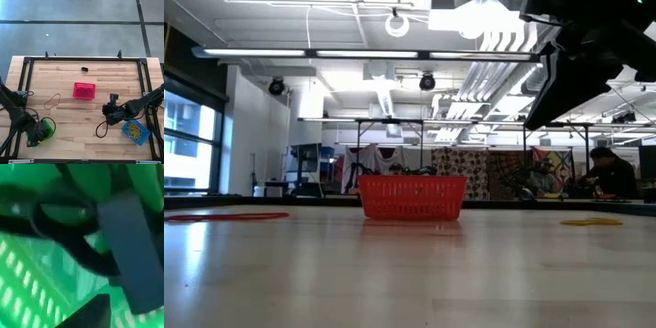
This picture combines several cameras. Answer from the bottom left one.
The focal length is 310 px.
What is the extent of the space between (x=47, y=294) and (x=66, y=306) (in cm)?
1.8

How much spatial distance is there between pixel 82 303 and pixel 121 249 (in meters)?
0.06

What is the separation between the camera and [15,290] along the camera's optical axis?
15.7 centimetres

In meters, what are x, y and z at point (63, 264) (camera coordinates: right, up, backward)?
(-0.010, -0.011, -0.188)

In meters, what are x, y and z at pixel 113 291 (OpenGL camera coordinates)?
(0.020, -0.029, -0.195)

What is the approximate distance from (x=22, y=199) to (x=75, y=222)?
29 mm

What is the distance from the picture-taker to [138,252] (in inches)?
6.01

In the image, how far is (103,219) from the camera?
145mm

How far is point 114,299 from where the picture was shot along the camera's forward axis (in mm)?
195

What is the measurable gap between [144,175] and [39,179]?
0.06 meters

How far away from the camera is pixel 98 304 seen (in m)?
0.09

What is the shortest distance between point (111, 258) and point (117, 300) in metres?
0.04

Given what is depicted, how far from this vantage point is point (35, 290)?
17.4 cm

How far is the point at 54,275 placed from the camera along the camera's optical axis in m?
0.19

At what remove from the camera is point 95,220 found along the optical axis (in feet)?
0.54

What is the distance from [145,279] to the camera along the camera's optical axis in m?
0.16

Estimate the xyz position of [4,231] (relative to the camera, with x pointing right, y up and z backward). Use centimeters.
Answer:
(-3.7, 0.7, -16.1)
